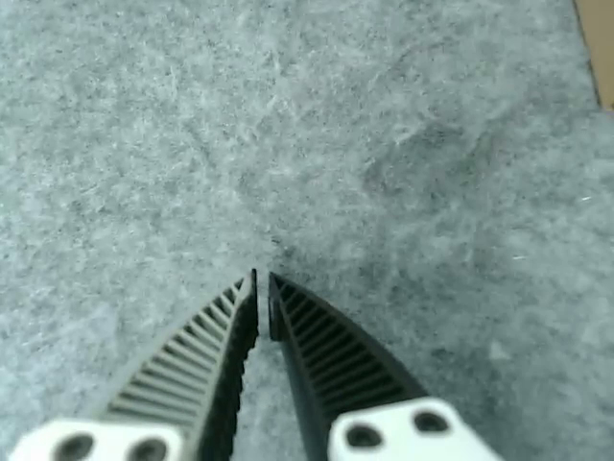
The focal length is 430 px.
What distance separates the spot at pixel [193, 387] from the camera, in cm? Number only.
8.6
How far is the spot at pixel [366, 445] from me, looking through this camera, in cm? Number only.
7.3
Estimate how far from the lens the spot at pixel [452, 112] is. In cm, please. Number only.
15.3
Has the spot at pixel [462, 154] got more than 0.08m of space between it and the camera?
yes
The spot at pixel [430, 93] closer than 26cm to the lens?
yes
